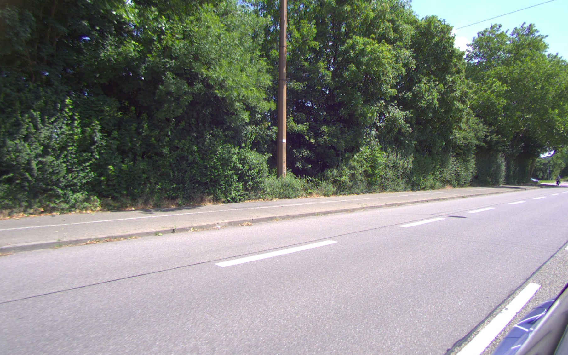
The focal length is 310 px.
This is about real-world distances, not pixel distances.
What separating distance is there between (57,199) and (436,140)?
25.2 meters

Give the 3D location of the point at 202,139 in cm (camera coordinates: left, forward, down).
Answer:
(327, 1238, -146)

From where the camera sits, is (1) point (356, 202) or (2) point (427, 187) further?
(2) point (427, 187)

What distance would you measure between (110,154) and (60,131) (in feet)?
5.18

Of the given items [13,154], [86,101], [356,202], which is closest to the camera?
[13,154]

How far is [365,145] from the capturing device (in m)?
20.5

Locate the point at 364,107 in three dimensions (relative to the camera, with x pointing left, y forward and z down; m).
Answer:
(-4.97, 19.35, -4.16)

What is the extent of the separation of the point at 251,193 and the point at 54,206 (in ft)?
24.0

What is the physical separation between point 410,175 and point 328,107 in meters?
8.26

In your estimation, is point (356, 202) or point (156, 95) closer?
point (156, 95)

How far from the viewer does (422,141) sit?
2559 cm

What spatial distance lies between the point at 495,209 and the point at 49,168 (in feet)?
54.5

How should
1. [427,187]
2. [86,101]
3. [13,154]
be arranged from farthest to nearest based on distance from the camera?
1. [427,187]
2. [86,101]
3. [13,154]

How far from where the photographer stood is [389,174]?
21464 millimetres

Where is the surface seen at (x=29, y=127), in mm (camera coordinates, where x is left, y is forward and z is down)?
(7286, 8680, -1367)

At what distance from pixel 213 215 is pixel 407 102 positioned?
71.4 feet

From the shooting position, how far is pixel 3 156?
8304 mm

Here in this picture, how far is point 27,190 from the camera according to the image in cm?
893

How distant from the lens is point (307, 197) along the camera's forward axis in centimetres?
1585

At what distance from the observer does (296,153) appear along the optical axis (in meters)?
18.6

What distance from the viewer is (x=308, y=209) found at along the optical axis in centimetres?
1187

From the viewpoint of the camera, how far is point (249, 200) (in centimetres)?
1395

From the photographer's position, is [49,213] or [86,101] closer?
[49,213]
